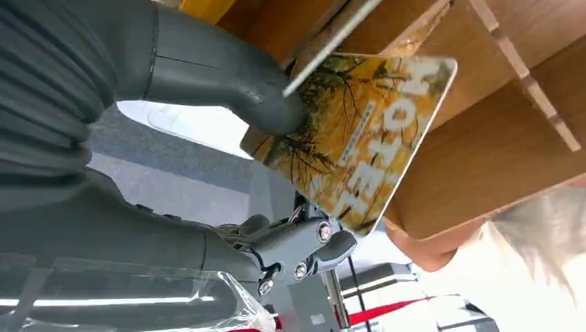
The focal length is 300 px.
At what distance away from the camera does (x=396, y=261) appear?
16.019 feet

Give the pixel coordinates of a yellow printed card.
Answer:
[360, 132]

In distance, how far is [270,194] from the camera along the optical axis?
1182mm

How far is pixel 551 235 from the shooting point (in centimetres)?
51.2
